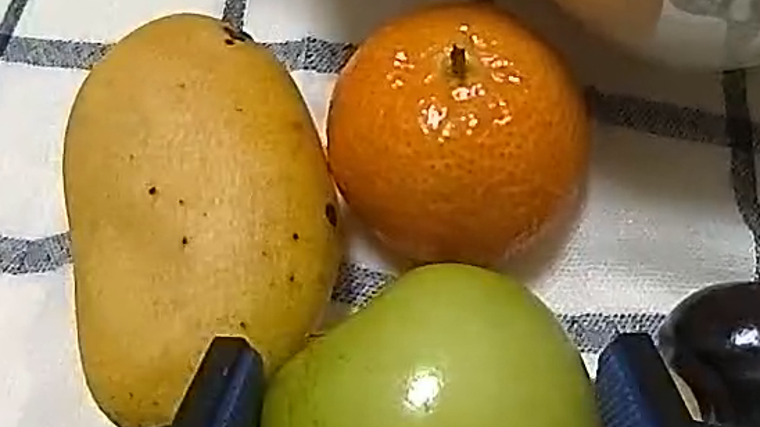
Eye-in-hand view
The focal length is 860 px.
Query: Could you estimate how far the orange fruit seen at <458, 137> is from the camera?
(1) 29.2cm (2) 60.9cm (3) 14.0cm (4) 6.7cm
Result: (3) 14.0cm
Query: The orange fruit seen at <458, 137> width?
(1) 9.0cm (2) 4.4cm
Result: (2) 4.4cm
